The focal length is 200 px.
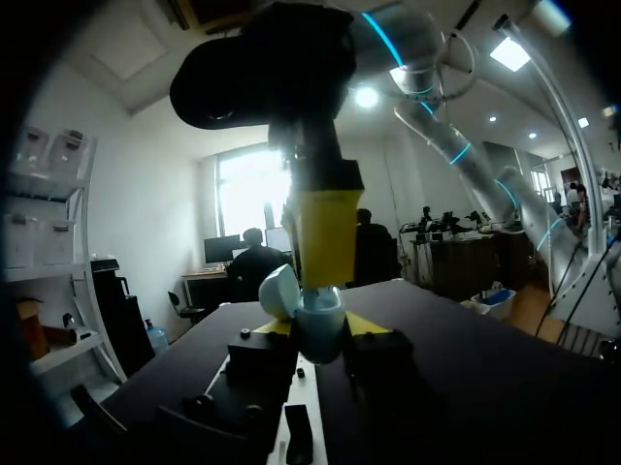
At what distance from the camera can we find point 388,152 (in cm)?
292.7

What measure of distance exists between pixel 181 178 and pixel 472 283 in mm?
3624

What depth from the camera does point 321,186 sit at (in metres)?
0.07

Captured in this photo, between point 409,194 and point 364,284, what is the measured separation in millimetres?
1845

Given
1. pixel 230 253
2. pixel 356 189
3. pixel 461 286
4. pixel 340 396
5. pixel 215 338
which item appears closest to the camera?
pixel 356 189

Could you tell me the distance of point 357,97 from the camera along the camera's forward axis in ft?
6.67

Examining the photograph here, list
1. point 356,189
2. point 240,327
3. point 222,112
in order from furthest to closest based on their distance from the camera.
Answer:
point 240,327 → point 222,112 → point 356,189

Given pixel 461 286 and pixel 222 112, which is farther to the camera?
pixel 461 286

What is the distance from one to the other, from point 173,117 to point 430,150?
11.609ft

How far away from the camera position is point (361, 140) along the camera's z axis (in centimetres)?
291.8

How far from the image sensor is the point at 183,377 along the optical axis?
0.22 m

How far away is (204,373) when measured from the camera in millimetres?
245

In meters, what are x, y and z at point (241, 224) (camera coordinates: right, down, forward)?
(-1.175, -0.192, 2.901)

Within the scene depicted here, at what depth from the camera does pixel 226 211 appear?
289.8cm

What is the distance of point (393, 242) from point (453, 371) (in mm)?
1597

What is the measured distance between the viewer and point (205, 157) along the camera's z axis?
2.78 metres

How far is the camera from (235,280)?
65.77 inches

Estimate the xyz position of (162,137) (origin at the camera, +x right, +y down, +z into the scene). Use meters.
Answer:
(-2.028, -1.293, 1.812)

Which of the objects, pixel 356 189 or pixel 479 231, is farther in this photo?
pixel 479 231

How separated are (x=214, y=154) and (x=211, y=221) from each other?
1.09 m

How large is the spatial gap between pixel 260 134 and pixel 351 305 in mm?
2785

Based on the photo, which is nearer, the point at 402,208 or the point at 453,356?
the point at 453,356

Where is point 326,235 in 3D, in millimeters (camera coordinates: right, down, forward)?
(3, 0, 75)
